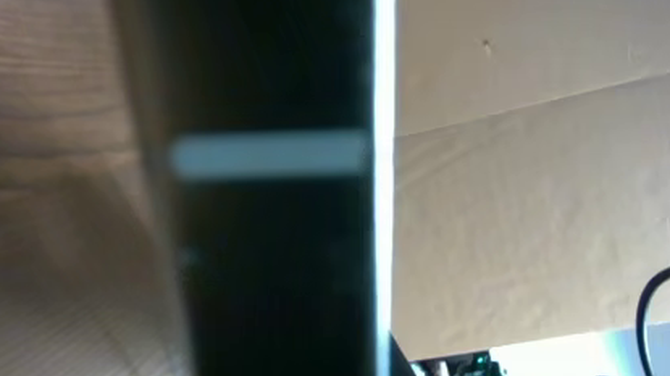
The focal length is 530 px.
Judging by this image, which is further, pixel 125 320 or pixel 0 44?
pixel 125 320

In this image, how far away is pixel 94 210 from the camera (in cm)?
39.0

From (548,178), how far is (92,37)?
755mm

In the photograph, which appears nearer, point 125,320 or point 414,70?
point 125,320

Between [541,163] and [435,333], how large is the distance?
36.2 centimetres

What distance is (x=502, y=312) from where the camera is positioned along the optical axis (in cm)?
94.5

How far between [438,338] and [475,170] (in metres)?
0.316

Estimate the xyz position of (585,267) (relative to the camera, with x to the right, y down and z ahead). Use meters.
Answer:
(0.433, 0.137, 0.908)

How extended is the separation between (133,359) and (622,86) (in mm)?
832

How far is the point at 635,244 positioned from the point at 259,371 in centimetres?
97.1

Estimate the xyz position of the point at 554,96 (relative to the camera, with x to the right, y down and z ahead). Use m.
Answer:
(0.376, -0.158, 0.891)

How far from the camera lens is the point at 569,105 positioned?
34.91 inches

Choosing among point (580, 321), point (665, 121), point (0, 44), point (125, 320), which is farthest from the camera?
point (580, 321)

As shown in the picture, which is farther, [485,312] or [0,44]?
[485,312]

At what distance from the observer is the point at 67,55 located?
395 mm

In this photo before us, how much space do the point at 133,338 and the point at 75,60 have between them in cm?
22.0

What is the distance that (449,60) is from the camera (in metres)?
0.925

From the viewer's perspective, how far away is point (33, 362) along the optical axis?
1.015 feet

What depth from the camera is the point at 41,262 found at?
330 millimetres

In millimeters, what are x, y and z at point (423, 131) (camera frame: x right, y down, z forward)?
(161, -103, 952)

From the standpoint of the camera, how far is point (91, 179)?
39.5 cm

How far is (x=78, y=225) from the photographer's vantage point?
0.372 meters

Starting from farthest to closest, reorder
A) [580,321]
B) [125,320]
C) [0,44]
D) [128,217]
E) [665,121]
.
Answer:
1. [580,321]
2. [665,121]
3. [128,217]
4. [125,320]
5. [0,44]
